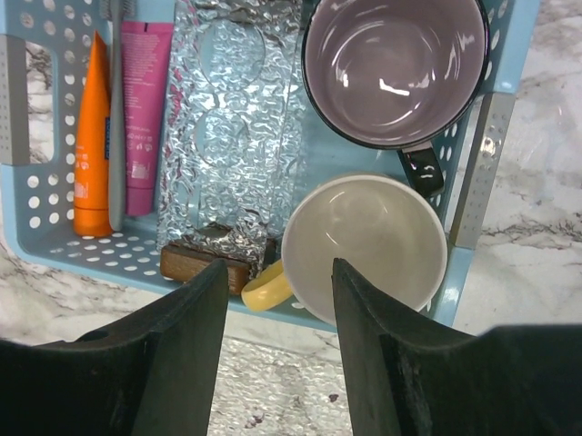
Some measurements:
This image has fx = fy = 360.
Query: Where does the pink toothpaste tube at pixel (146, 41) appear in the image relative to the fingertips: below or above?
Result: above
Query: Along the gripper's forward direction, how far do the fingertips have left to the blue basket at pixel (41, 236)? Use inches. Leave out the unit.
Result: 3.1
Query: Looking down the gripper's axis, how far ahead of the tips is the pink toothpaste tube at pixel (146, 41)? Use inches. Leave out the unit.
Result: 7.8
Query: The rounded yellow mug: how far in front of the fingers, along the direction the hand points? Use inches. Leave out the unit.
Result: 0.6
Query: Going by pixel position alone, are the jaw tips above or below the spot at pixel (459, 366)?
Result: above
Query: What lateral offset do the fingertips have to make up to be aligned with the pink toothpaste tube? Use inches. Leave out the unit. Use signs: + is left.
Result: 4.1
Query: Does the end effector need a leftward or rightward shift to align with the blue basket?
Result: left
